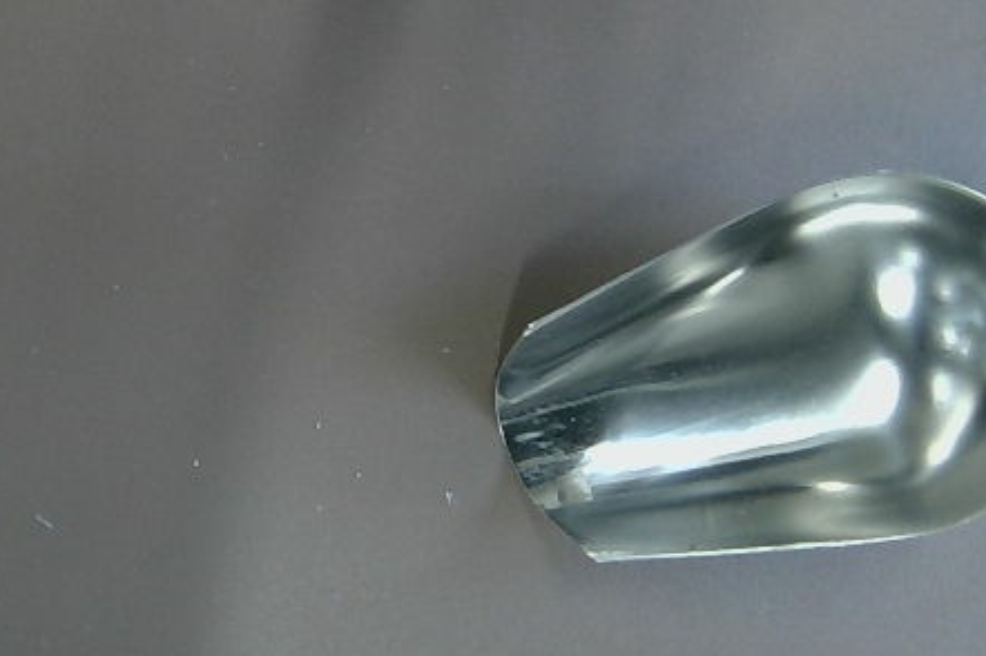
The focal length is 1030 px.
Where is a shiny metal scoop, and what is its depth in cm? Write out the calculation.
Location: (790, 373)
Edge pixels: (776, 203), (803, 548)
Apparent span = sqrt((803 - 776)**2 + (548 - 203)**2) = 346 px
Physical span ~ 9.6 cm
Distance from the camera = focal length * physical span / apparent span = 1030 * 9.6 / 346 = 28.6 cm
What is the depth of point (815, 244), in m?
0.28
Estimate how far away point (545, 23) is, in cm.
30.5
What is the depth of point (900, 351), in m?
0.28
